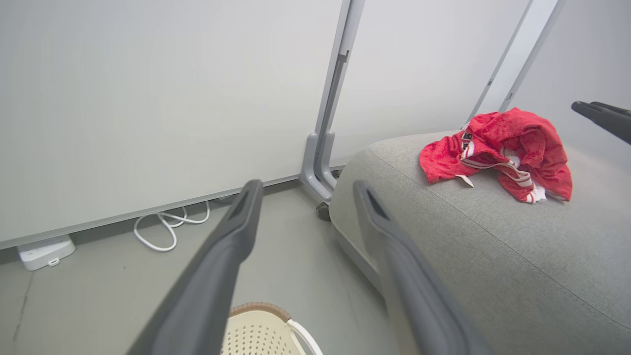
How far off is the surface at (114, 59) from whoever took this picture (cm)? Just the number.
42.4
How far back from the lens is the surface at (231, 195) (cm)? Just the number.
81.6
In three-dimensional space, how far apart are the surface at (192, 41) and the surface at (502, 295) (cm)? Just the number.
69.3
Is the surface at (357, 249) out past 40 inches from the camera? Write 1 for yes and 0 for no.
0
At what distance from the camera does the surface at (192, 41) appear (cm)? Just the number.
48.0
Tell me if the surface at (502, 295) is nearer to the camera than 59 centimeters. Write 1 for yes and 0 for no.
1
